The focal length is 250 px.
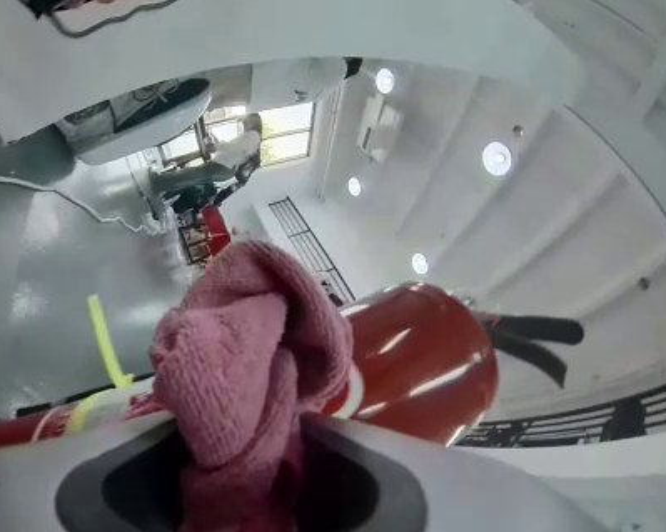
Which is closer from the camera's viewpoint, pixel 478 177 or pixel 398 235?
pixel 478 177

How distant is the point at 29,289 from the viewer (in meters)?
0.184

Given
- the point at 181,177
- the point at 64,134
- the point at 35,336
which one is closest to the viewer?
the point at 35,336

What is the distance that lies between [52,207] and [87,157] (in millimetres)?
229

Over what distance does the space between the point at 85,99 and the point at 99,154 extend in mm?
317

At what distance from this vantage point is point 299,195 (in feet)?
31.714

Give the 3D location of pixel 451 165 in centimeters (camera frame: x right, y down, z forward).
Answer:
(284.6, -232.3, 588.8)

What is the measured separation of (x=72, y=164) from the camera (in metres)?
0.405

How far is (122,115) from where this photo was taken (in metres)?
0.402

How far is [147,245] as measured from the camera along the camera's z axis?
108.0cm

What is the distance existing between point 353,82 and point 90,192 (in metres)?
8.604

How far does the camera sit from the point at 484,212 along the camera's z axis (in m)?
5.562

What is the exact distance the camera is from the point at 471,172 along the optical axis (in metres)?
5.554

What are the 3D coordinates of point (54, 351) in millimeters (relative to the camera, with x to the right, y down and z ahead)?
(-388, 119, 203)

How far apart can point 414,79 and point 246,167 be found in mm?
5416

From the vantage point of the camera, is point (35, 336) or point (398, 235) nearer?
point (35, 336)

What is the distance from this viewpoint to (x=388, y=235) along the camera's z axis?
8.273 m

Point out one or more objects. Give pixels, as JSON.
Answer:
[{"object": "extinguisher", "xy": [418, 359]}, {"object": "cloth", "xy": [246, 347]}]
